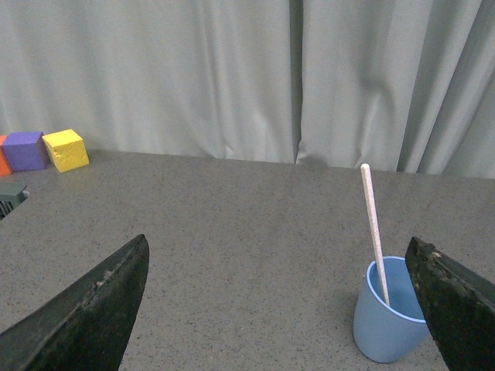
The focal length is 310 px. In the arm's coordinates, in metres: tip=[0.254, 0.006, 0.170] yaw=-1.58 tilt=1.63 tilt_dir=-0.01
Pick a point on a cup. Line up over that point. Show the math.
Cup: at (387, 321)
Where the gripper would land: below the picture
Error right in the picture ≈ 0.125 m
Error up in the picture ≈ 0.117 m
Picture right, in the arm's axes = (cos(yaw), sin(yaw)) = (cos(-1.58), sin(-1.58)) = (-0.009, -1.000)
Picture up, in the arm's axes = (-sin(yaw), cos(yaw)) = (1.000, -0.009)
Move = error right × picture right + error up × picture up = 0.125 × (-0.009, -1.000) + 0.117 × (1.000, -0.009) = (0.116, -0.126) m
Target = tip + move = (0.254, 0.006) + (0.116, -0.126) = (0.370, -0.120) m
Distance to move = √(0.116² + (-0.126)²) = 0.171 m
Lined up before moving (within 0.02 m)? 0.171 ≥ 0.02, so no
